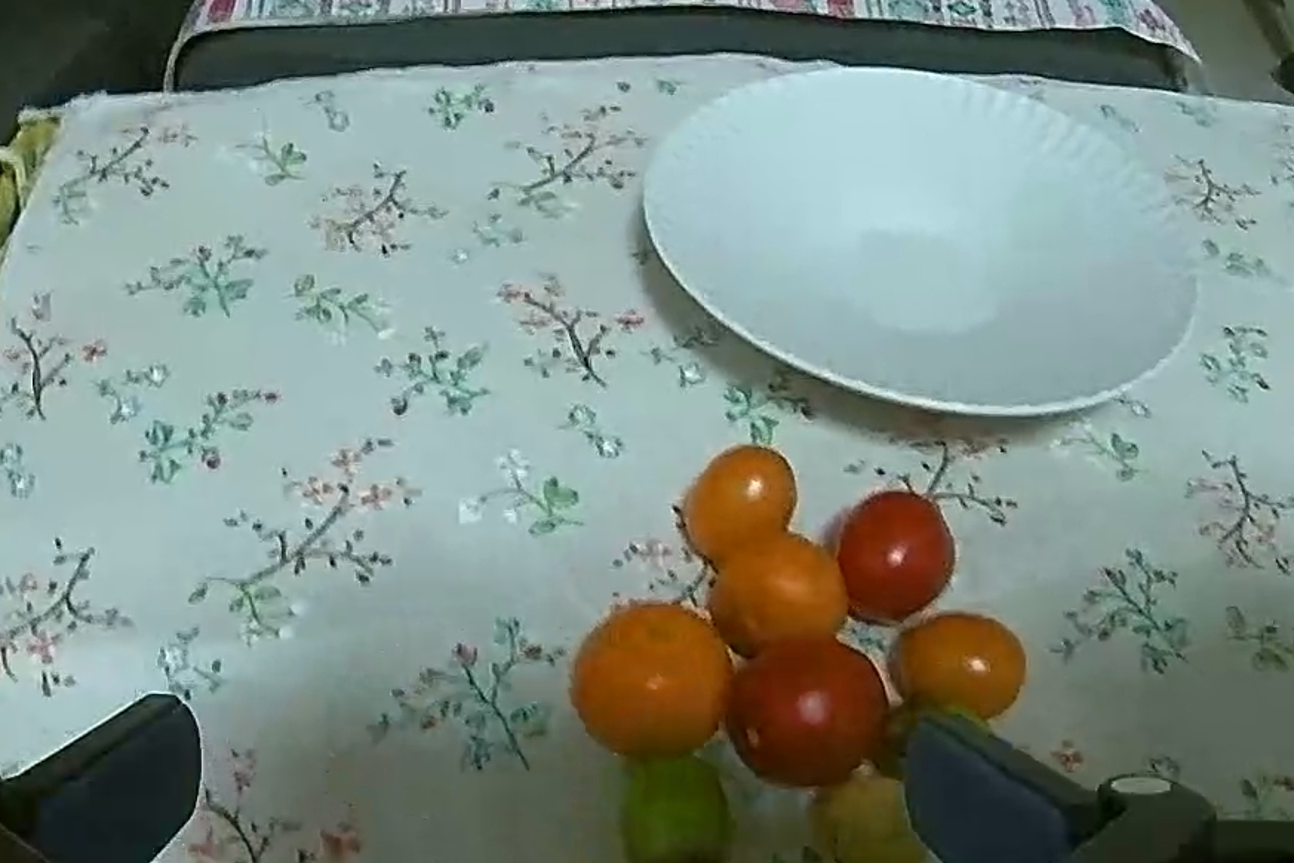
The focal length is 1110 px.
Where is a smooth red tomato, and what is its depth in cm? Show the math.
Location: (894, 544)
Endpoints: (879, 492), (913, 612)
Size in pixels = sqrt((913 - 879)^2 + (612 - 492)^2) = 125 px
Real size ≈ 3.6 cm
Distance = focal length * real size / size in pixels = 1110 * 3.6 / 125 = 32.0 cm
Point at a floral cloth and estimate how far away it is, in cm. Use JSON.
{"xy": [350, 390], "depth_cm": 38.4}
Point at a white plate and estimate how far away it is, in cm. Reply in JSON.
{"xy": [943, 243], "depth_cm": 42.6}
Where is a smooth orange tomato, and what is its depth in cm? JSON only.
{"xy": [952, 659], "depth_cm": 28.3}
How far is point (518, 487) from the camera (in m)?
0.35
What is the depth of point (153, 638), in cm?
31.4
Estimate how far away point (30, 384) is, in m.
0.38
